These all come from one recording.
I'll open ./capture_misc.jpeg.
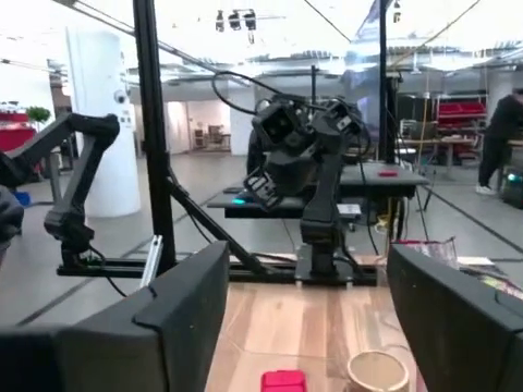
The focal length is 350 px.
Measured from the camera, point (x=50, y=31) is 474cm away.
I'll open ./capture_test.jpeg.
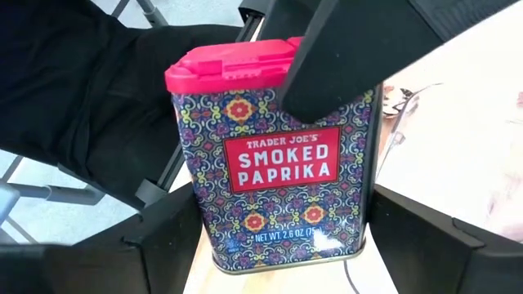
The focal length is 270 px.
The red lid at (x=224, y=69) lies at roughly 7cm from the camera.
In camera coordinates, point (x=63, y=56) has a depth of 58cm.
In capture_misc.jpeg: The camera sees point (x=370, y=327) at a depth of 61cm.
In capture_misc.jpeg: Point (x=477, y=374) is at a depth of 6cm.
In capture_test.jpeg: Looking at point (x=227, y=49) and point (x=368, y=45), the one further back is point (x=227, y=49).
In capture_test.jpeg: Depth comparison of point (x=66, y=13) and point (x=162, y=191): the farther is point (x=66, y=13).
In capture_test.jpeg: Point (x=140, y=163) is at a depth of 63cm.
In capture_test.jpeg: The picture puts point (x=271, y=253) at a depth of 10cm.
